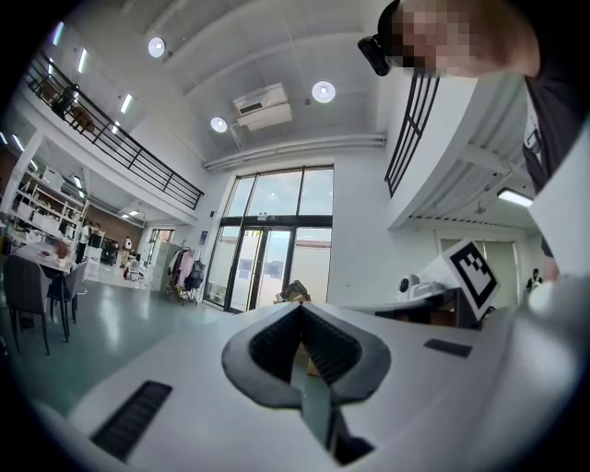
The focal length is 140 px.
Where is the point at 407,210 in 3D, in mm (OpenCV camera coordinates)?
(1682, -383, 1818)

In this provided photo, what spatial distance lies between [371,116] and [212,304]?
7190mm

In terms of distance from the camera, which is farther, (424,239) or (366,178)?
(366,178)

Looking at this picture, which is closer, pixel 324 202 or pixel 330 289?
pixel 330 289

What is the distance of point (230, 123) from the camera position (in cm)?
367.4

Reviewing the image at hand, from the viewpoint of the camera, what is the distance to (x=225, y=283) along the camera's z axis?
139.79 inches

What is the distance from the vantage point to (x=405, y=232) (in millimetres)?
2501

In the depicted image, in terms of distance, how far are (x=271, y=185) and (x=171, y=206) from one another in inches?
127.09

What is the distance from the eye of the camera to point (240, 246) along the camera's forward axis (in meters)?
3.78

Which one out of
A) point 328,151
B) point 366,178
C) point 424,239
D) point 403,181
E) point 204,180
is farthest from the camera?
point 204,180

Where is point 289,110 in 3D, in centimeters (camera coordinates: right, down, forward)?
(-20.8, -327.6, 291.7)

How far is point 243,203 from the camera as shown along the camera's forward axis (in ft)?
14.31

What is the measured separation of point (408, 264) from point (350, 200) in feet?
6.08

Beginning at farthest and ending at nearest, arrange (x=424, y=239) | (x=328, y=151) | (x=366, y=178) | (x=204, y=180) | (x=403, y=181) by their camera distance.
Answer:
1. (x=204, y=180)
2. (x=328, y=151)
3. (x=366, y=178)
4. (x=424, y=239)
5. (x=403, y=181)

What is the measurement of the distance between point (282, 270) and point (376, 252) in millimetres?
2129

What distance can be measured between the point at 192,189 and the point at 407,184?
6.02 meters

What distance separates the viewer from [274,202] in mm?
3988

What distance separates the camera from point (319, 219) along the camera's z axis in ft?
11.06

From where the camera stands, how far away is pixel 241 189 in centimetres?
464.3

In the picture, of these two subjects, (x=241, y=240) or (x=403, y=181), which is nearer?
(x=403, y=181)

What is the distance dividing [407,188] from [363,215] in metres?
1.27

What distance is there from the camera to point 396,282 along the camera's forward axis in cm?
229.4

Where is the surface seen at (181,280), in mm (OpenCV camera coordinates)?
(-3112, 1212, 2990)
